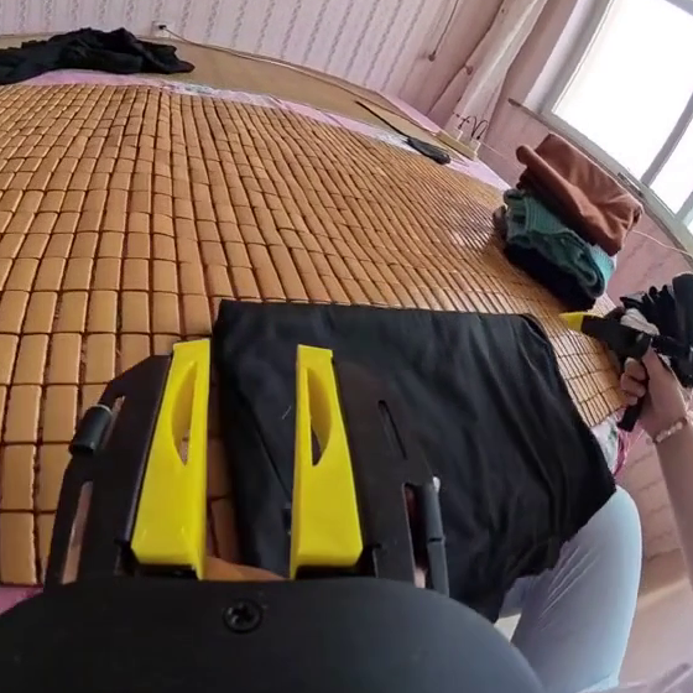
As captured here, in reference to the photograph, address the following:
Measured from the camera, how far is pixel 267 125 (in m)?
0.636

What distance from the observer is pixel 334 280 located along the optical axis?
0.379 metres

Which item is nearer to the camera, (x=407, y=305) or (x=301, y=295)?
(x=301, y=295)

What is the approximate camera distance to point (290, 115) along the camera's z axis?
2.398ft

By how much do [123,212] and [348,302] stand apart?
255 mm

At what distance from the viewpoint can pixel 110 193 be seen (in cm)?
29.7

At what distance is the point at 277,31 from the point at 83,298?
1935 millimetres

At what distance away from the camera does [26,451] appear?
0.138 meters

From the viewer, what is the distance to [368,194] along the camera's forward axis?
59.4cm

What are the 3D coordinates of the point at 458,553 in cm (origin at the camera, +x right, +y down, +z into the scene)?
(9.3, 15.4, 23.7)

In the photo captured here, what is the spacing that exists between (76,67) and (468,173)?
1283 mm

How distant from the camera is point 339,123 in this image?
2.865ft

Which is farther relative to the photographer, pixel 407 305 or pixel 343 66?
pixel 343 66

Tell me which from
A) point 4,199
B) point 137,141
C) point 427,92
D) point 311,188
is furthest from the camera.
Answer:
point 427,92

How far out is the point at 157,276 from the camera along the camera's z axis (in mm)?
260

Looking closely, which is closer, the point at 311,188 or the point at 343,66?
the point at 311,188

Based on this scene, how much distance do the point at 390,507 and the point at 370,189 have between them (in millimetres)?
629

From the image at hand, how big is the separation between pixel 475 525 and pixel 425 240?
0.451 metres

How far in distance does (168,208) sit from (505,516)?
45.3 cm

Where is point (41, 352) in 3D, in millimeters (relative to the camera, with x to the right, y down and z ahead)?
(-204, 4, 174)

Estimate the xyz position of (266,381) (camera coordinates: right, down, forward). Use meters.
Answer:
(-0.053, 0.024, 0.228)

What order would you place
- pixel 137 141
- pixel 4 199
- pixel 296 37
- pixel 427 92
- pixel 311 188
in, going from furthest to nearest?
pixel 427 92 > pixel 296 37 > pixel 311 188 > pixel 137 141 > pixel 4 199

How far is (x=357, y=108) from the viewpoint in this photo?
114.7 centimetres
